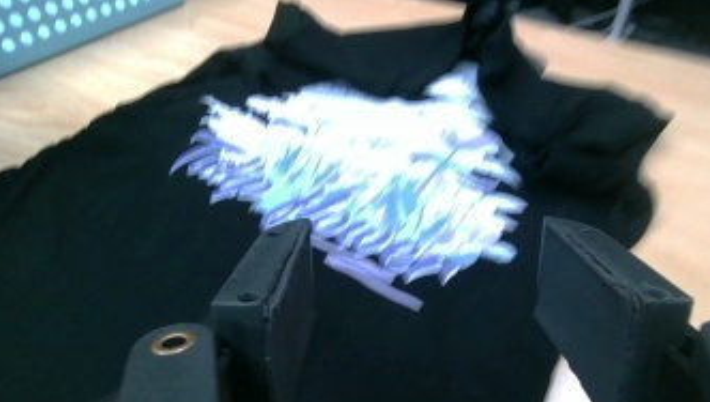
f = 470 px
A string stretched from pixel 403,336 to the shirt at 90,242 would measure 7.0 inches.
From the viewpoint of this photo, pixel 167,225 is 10.5 inches away.
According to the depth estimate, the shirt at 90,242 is 10.2 inches from the camera.
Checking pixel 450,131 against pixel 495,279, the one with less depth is pixel 495,279.
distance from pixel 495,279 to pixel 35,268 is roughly 9.3 inches
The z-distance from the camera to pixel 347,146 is 12.1 inches.
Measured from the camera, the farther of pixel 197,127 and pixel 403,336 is pixel 197,127.
